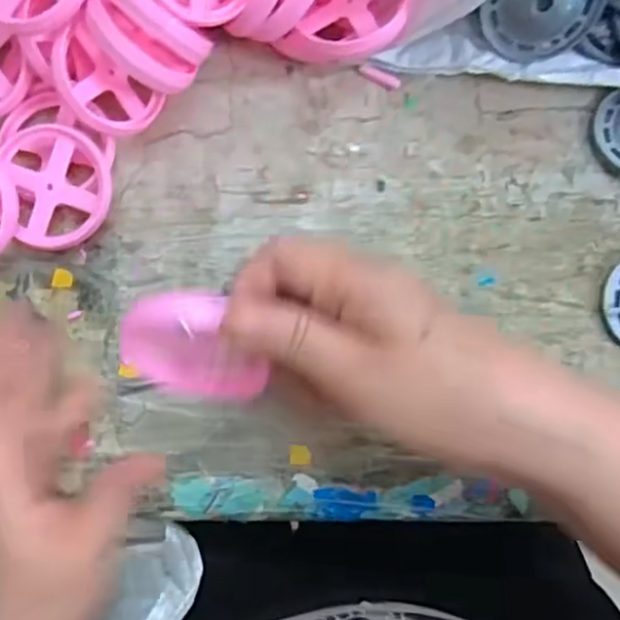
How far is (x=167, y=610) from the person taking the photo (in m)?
0.35

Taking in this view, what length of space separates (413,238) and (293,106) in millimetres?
100

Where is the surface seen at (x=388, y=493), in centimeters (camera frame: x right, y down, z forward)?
(3.8, 9.5, 34.9)

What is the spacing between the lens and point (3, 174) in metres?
0.33

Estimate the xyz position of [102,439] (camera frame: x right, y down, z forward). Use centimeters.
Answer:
(-11.0, 6.9, 33.9)

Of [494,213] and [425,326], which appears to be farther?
[494,213]

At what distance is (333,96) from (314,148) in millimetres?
34

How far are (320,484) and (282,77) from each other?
0.23 meters

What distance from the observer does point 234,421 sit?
0.34 m

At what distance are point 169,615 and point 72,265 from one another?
0.20m

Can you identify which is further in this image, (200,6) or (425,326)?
(200,6)

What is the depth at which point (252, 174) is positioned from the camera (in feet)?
1.23

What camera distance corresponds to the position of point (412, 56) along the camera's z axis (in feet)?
1.28

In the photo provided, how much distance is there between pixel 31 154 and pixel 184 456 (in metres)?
0.19

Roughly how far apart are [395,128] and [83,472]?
0.25 meters

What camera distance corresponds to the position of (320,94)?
1.275 feet

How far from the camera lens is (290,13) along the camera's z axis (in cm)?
35.7

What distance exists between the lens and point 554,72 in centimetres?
39.2

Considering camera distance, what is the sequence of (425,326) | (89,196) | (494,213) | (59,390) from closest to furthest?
1. (425,326)
2. (59,390)
3. (89,196)
4. (494,213)

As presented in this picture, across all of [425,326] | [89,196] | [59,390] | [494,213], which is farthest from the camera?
[494,213]

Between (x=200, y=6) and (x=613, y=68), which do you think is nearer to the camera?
(x=200, y=6)

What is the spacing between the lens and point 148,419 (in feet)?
1.12

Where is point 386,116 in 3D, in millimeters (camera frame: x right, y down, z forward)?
(40, -107, 388)
